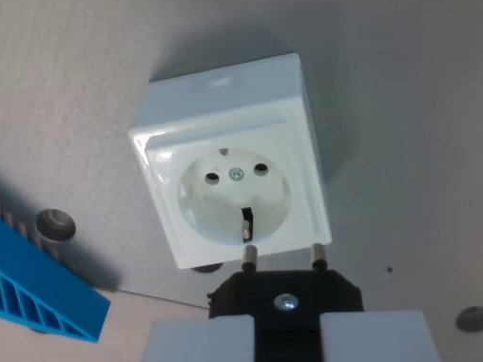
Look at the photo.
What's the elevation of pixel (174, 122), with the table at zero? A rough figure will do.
46 mm

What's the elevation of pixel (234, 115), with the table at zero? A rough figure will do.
45 mm

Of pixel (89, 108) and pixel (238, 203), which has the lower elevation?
pixel (89, 108)

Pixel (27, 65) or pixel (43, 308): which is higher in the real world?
pixel (43, 308)

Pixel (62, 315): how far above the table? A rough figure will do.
33 mm

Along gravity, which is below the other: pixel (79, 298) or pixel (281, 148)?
pixel (79, 298)

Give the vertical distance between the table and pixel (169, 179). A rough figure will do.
50 mm

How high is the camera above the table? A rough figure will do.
221 mm

